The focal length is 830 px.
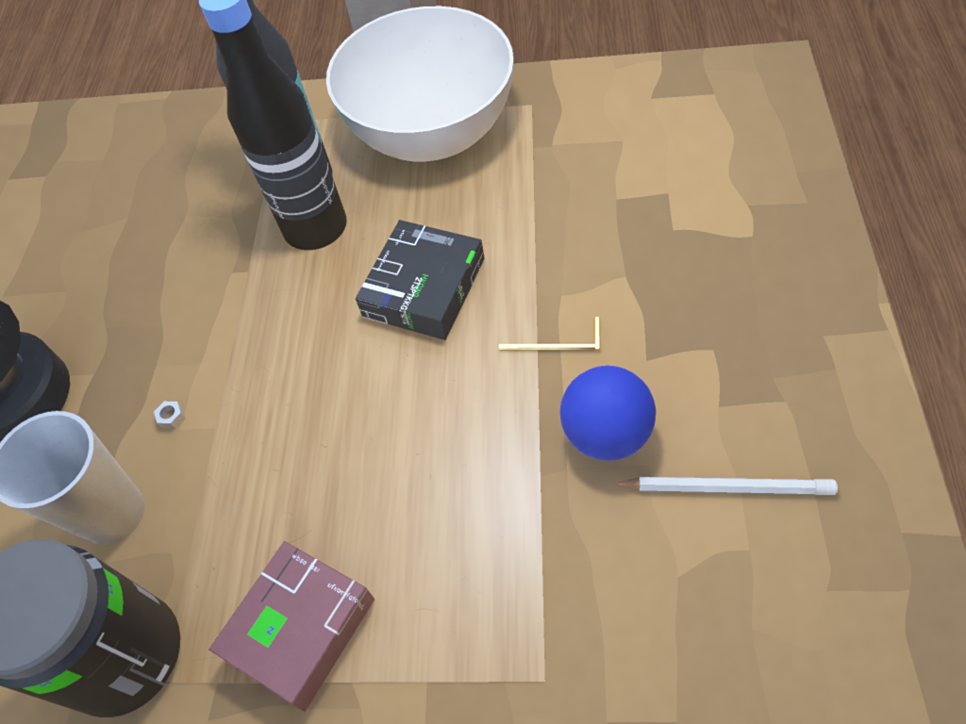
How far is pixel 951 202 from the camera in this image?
177.7 centimetres

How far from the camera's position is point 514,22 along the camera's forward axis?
2241mm

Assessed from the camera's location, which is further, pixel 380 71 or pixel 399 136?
pixel 380 71

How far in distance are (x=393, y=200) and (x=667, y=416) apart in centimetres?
32.1

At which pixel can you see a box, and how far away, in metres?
(421, 279), 0.673 metres

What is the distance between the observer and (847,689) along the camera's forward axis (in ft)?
1.671

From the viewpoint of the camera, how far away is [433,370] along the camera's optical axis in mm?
659

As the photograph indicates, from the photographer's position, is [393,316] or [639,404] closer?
[639,404]

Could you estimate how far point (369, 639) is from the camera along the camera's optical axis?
553 mm

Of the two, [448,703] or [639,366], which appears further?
[639,366]

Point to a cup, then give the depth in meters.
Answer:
(54, 465), 0.588 meters

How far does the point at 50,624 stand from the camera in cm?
44.9

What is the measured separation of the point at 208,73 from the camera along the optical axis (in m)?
2.257

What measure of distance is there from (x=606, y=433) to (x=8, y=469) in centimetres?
39.8

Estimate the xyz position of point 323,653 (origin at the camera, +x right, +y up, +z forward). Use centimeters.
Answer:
(-10.1, -18.4, 52.3)

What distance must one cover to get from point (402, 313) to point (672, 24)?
181.8 centimetres

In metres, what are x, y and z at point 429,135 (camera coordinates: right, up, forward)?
(-0.045, 0.191, 0.701)

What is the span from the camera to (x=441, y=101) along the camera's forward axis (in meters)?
0.817

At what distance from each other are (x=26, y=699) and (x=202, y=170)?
1.588ft
